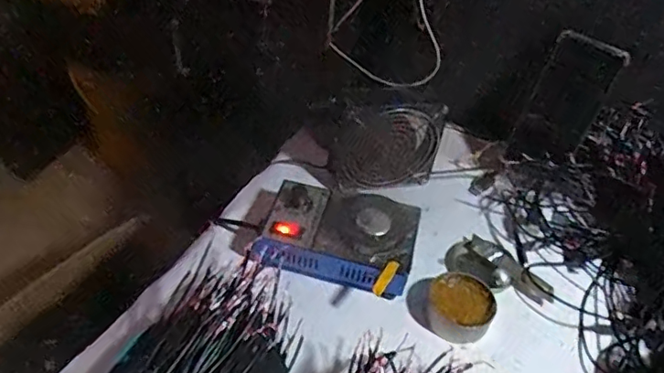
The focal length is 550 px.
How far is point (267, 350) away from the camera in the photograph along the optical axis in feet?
1.452

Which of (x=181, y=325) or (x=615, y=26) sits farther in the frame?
(x=615, y=26)

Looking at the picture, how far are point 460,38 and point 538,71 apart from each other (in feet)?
0.327

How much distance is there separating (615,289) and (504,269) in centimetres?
12.1

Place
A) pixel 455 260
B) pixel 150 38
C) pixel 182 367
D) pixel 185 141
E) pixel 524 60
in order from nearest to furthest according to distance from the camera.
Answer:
pixel 182 367 < pixel 455 260 < pixel 524 60 < pixel 150 38 < pixel 185 141

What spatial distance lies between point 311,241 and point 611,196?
0.361 meters

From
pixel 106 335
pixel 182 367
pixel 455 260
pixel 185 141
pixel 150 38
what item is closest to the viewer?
pixel 182 367

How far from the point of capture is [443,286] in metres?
0.528

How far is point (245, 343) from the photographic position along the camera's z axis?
1.439 ft

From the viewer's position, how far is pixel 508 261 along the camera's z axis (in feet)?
1.896

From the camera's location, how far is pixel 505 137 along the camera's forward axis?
681 mm

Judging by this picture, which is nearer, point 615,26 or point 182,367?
point 182,367

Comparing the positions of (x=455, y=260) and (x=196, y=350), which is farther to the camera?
(x=455, y=260)

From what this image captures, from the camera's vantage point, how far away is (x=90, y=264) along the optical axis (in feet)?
2.649

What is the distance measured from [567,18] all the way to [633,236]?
257 millimetres

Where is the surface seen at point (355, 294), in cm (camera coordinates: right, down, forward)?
(2.3, 10.7, 54.5)

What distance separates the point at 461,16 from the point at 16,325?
2.340 ft

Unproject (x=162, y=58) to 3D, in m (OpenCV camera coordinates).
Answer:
(-0.226, -0.171, 0.736)

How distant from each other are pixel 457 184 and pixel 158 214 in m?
0.460

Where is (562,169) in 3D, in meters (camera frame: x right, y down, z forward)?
(0.268, -0.020, 0.646)

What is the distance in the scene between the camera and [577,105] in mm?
644

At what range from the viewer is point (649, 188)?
2.093ft

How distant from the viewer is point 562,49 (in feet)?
2.072
